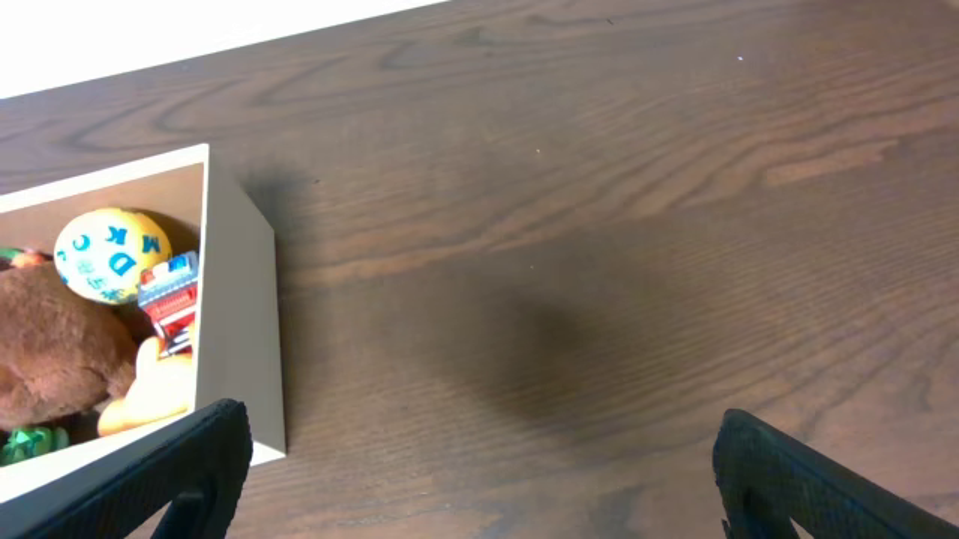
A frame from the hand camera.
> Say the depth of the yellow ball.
11.8 inches
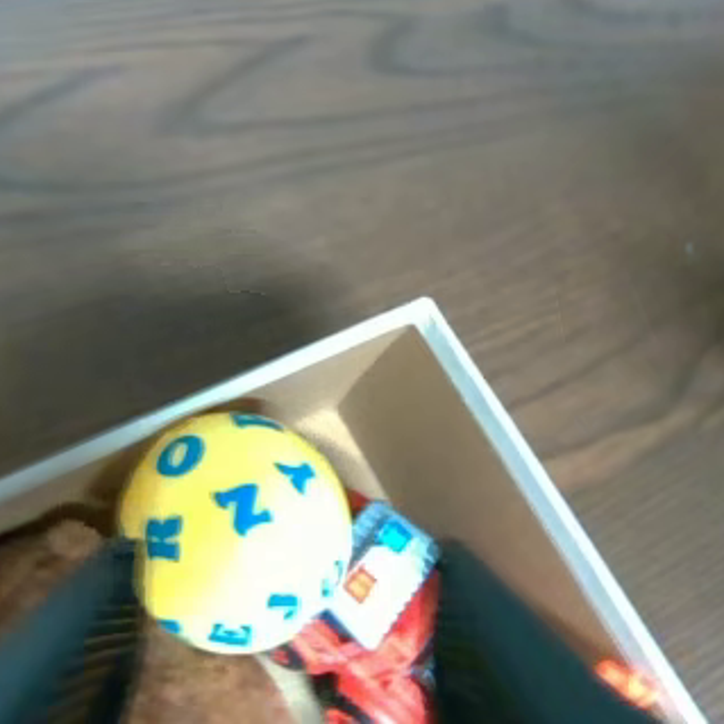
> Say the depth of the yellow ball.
7.7 inches
